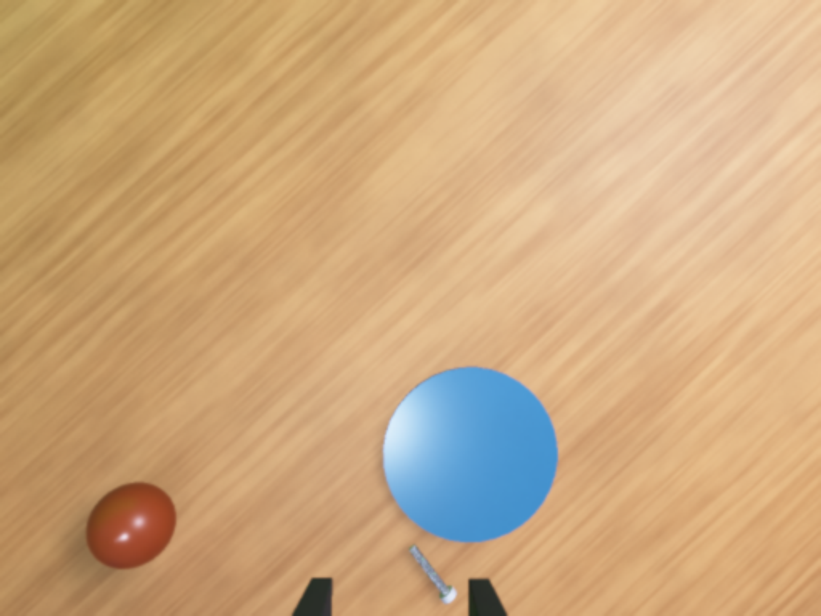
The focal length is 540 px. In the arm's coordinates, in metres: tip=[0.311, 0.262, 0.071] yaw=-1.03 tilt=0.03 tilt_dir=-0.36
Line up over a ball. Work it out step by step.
Ball: at (130, 525)
Going straight down, the gripper lands at: (395, 444)
Gap right in the picture: about -0.131 m
Gap up in the picture: about -0.032 m
Picture right, in the arm's axes = (cos(yaw), sin(yaw)) = (cos(-1.03), sin(-1.03)) = (0.515, -0.857)
Picture up, in the arm's axes = (-sin(yaw), cos(yaw)) = (0.857, 0.515)
Move = gap right * picture right + gap up * picture up = -0.131 * (0.515, -0.857) + (-0.032) * (0.857, 0.515) = (-0.095, 0.096) m
Target = tip + move = (0.311, 0.262) + (-0.095, 0.096) = (0.216, 0.358) m
Distance to move = sqrt((-0.095)^2 + 0.096^2) = 0.135 m
Already lined up (within 0.02 m)? 0.135 >= 0.02, so no
